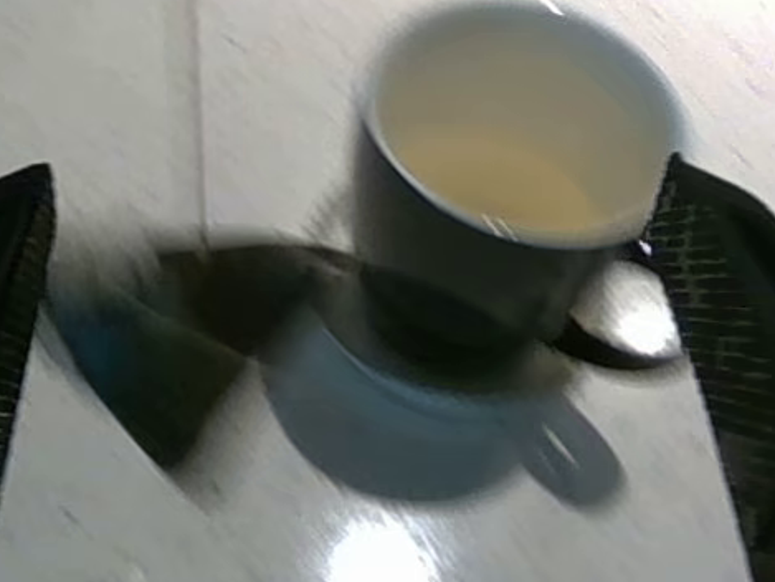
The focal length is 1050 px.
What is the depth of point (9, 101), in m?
0.410
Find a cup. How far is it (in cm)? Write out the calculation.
Location: (514, 106)
Edge pixels: (416, 357), (567, 14)
Span in pixels = sqrt((567 - 416)^2 + (357 - 14)^2) = 375 px
Real span: about 10.9 cm
Depth = focal length * real span / span in pixels = 1050 * 10.9 / 375 = 30.5 cm
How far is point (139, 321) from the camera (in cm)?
35.2
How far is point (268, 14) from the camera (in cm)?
45.1
